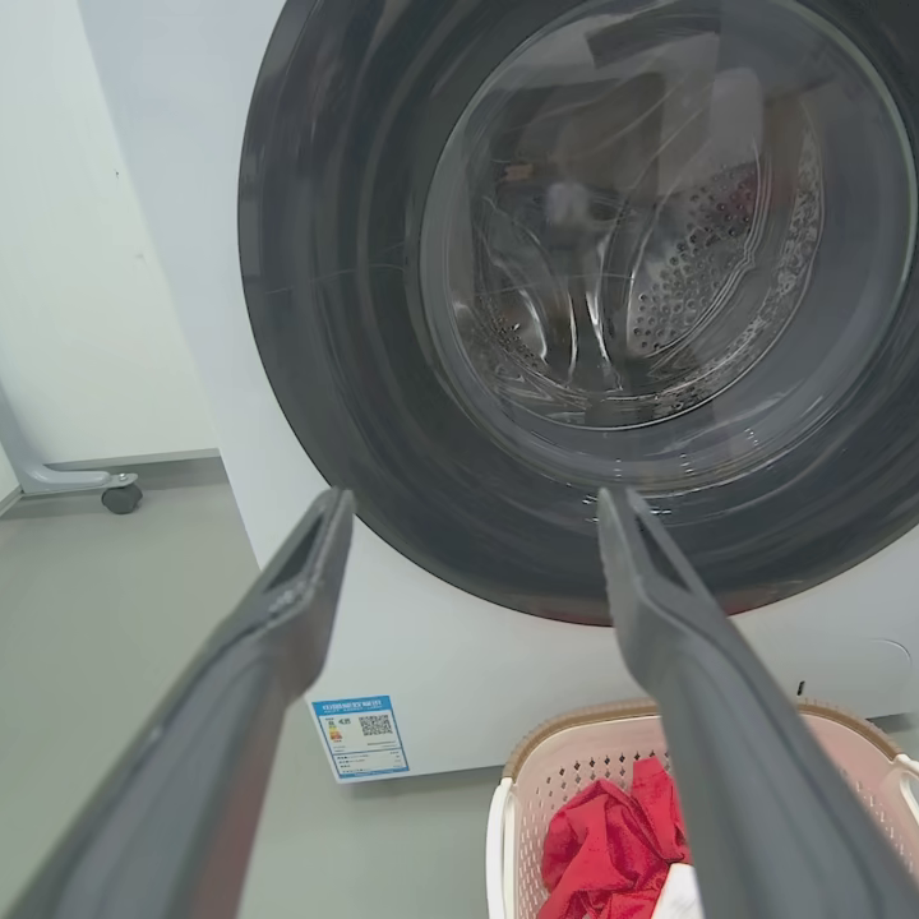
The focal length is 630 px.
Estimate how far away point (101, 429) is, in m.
1.186
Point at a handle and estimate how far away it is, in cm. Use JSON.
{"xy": [909, 767], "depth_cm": 43.0}
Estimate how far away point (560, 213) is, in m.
0.381
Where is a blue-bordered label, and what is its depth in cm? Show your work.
Position in the image: (359, 729)
Opposite edges: (327, 744), (397, 727)
Size in pixels = sqrt((397 - 327)^2 + (744 - 727)^2) = 72 px
True size ≈ 7.0 cm
Depth = focal length * true size / size in pixels = 630 * 7.0 / 72 = 61.2 cm
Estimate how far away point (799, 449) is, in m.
0.435
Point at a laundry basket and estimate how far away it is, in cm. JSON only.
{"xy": [586, 748], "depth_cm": 50.7}
